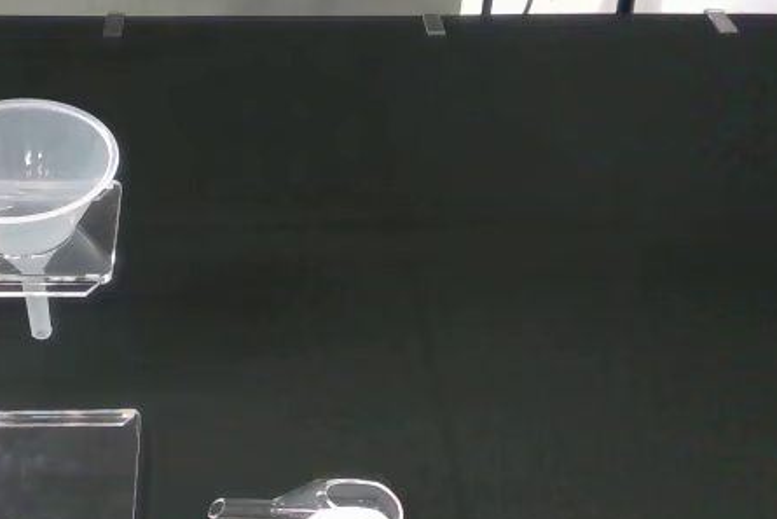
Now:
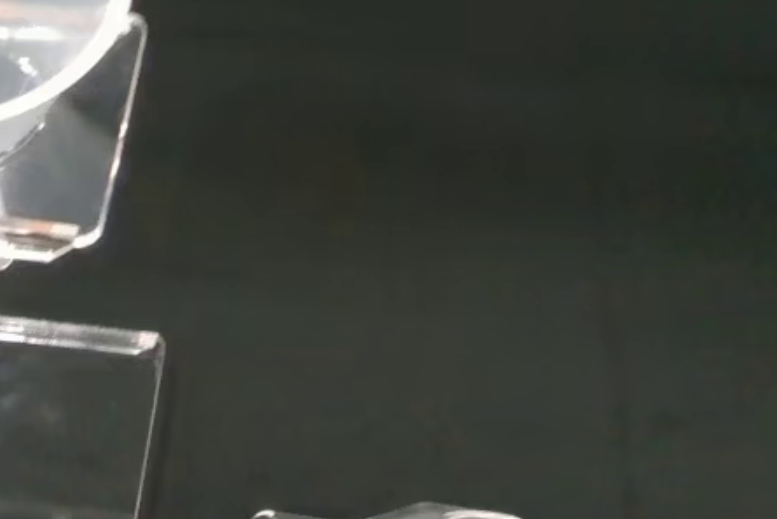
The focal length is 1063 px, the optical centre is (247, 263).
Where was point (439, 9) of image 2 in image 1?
[302, 202]
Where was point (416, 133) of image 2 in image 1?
[295, 277]
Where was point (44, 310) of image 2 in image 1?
[58, 406]
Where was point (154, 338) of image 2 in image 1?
[133, 412]
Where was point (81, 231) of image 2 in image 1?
[101, 275]
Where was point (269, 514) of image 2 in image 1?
[221, 501]
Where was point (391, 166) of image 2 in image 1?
[280, 298]
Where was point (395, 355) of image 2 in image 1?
[294, 409]
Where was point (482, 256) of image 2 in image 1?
[346, 345]
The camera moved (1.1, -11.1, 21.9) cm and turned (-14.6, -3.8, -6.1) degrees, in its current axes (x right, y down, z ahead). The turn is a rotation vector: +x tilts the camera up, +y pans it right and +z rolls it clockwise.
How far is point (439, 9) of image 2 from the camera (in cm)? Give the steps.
Same point in image 1: (302, 202)
Lens distortion: small
With the camera's turn undone = (302, 202) rotated by (14.6, 3.8, 6.1) degrees = (399, -70)
Shift in y = -70 - 9 = -79 px
Pixels from centre = -70 - 263 = -333 px
Depth = (focal length · move down - pixels from centre · move ahead) / shift = (1063 · (-11.1) - (-333) · 21.9) / (-79) = (-11799.3 - (-7292.7)) / (-79) = -4506.6 / (-79) = 57.0 cm
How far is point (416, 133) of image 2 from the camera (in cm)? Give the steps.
Same point in image 1: (295, 277)
Lens distortion: small
With the camera's turn undone = (295, 277) rotated by (14.6, 3.8, 6.1) degrees = (382, 10)
Shift in y = 10 - 133 = -123 px
Pixels from centre = 10 - 263 = -253 px
Depth = (focal length · move down - pixels from centre · move ahead) / shift = (1063 · (-11.1) - (-253) · 21.9) / (-123) = (-11799.3 - (-5540.7)) / (-123) = -6258.6 / (-123) = 50.9 cm
